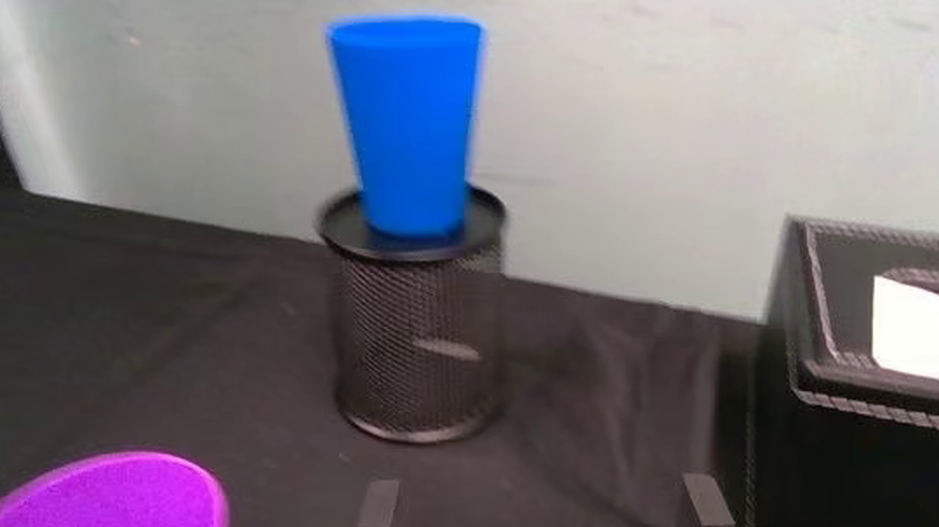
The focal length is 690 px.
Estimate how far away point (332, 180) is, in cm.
82.7
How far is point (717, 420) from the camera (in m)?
0.333
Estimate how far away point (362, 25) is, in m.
0.289
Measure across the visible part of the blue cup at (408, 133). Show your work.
Actual size ≈ 9.6 cm
Edge pixels: (404, 18), (412, 237)
Size in pixels = √((412 - 404)² + (237 - 18)²) = 219 px
